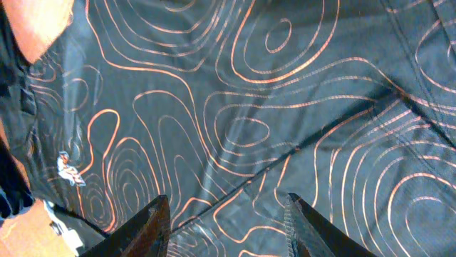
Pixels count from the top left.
Could you tell me how far to the left or right the cloth located at (221,103) is from the fingers, in mm? Roughly is fine. Format: JSON Use signs: + is right.
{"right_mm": -5}

How much more must the gripper move forward for its fingers to be level with the cloth located at (221,103), in mm? Roughly is fine. Format: JSON
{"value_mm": 131}

